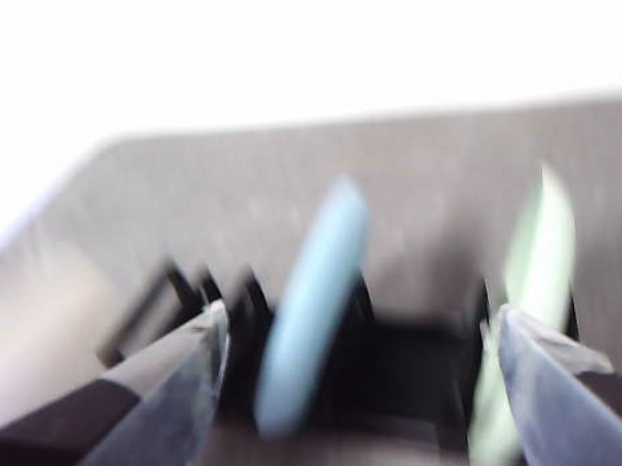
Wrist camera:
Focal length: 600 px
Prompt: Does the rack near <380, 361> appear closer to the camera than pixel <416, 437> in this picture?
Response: Nope.

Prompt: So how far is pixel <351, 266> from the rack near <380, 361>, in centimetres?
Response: 14.8 cm.

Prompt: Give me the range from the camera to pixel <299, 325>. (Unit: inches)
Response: 15.4 in.

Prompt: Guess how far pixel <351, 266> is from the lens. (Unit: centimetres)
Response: 42.7 cm.

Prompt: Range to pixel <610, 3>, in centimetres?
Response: 64.2 cm.

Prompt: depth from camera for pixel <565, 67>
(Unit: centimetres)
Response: 71.6 cm.

